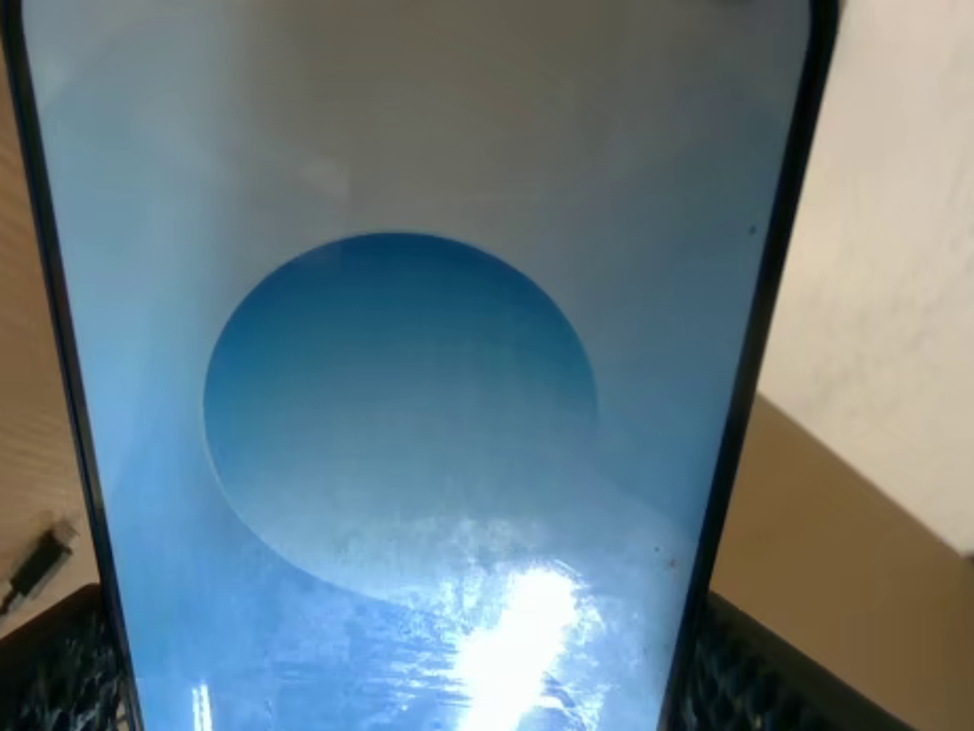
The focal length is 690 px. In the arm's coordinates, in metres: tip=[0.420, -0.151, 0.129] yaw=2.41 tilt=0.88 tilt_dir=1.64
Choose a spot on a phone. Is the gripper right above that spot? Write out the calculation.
Phone: pixel (416, 212)
Spot straight below the gripper: (398, 625)
Gap right in the picture ≈ 0.020 m
Gap up in the picture ≈ 0.049 m
Picture right, in the arm's axes = (cos(yaw), sin(yaw)) = (cos(2.41), sin(2.41)) = (-0.744, 0.668)
Picture up, in the arm's axes = (-sin(yaw), cos(yaw)) = (-0.668, -0.744)
Move = gap right * picture right + gap up * picture up = 0.020 * (-0.744, 0.668) + 0.049 * (-0.668, -0.744) = (-0.048, -0.023) m
New position = tip + move = (0.420, -0.151) + (-0.048, -0.023) = (0.372, -0.174) m
Length of the move = sqrt((-0.048)^2 + (-0.023)^2) = 0.053 m
Lined up (within 0.02 m)? 0.053 >= 0.02, so no
